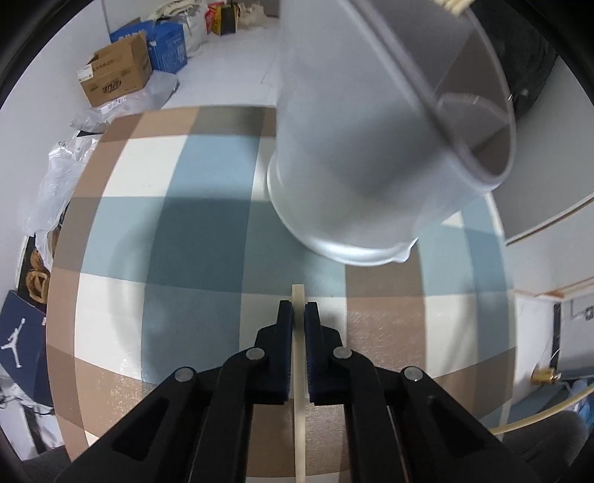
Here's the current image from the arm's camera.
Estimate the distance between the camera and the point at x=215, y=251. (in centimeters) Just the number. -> 13
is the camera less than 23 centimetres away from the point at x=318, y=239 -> yep
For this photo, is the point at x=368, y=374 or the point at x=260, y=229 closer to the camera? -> point at x=368, y=374
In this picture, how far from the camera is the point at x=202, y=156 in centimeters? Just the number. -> 15
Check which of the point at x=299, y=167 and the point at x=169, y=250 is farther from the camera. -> point at x=169, y=250
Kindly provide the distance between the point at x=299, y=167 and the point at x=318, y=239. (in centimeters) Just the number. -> 5
